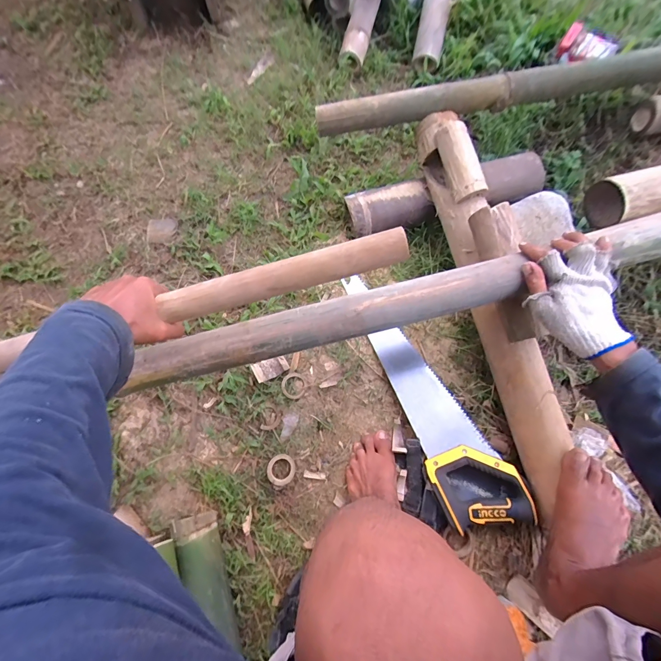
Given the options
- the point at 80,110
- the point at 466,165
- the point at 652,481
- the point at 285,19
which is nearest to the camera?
the point at 652,481

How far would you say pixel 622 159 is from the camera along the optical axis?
2.440 feet

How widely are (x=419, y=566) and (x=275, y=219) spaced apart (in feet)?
2.579

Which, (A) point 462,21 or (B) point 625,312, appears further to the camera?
(A) point 462,21

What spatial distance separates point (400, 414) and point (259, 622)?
16.86 inches

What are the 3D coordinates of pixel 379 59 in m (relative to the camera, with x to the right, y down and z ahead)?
(0.148, -0.822, 0.998)

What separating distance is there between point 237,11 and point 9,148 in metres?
0.847

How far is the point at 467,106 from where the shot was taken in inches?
27.22

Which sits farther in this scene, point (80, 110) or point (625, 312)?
point (80, 110)

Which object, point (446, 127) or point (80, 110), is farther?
point (80, 110)

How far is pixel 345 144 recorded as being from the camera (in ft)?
2.852

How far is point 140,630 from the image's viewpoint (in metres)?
0.145

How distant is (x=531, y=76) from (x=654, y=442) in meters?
0.702

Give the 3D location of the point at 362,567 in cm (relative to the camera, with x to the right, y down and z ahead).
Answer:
(1.5, 11.4, 15.8)

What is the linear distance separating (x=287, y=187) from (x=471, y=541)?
2.827 ft

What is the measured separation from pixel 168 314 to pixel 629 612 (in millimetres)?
583

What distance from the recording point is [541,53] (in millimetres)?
829

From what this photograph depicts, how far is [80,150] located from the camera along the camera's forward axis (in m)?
0.905

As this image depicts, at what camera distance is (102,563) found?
7.34 inches

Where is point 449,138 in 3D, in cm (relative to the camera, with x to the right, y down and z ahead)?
(22.6, -36.4, 62.5)

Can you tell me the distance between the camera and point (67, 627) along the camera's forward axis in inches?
5.65

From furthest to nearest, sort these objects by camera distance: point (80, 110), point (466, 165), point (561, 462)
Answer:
1. point (80, 110)
2. point (466, 165)
3. point (561, 462)

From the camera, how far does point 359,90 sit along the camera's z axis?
953 mm
